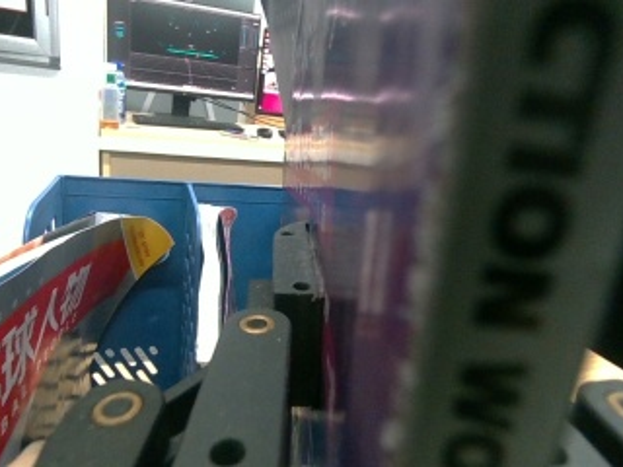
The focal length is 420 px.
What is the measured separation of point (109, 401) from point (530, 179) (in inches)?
2.40

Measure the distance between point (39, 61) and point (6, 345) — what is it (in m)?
1.35

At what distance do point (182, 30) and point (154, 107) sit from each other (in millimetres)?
357

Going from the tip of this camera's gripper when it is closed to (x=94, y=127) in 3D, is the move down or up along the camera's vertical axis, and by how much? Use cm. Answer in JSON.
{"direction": "up", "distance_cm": 34.4}

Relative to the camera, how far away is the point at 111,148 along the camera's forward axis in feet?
4.35

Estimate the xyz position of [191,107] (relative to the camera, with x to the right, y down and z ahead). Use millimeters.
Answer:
(-549, -574, 1896)

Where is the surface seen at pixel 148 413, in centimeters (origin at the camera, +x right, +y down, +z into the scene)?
(-2.3, 2.6, 5.9)

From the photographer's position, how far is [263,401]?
60 millimetres

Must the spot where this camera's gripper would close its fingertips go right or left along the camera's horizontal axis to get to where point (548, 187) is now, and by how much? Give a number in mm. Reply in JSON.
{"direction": "right", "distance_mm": 19}

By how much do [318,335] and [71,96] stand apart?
1431mm

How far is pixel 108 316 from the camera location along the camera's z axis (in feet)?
0.95

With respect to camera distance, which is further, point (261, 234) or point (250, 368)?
point (261, 234)

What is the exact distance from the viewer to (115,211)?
28.2 centimetres

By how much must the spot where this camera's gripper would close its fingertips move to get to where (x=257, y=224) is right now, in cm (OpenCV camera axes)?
(-4.4, -1.4, 21.0)

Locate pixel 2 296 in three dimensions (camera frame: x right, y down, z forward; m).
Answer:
(-0.100, 0.021, 0.130)

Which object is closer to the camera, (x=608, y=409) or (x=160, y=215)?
(x=608, y=409)

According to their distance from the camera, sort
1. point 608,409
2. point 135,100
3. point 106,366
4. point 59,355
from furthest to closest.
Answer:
point 135,100 → point 106,366 → point 59,355 → point 608,409

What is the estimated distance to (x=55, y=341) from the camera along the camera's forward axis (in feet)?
0.63

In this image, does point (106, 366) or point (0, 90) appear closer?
point (106, 366)

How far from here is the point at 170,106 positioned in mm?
1851

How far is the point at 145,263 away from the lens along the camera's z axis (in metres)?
0.28

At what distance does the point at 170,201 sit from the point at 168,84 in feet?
5.31

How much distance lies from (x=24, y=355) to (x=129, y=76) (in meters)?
1.76

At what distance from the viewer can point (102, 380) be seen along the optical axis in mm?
322

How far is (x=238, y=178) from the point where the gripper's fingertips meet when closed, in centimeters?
146.8

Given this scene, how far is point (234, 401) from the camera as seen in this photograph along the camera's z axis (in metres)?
0.06

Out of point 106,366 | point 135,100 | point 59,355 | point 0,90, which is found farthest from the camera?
point 135,100
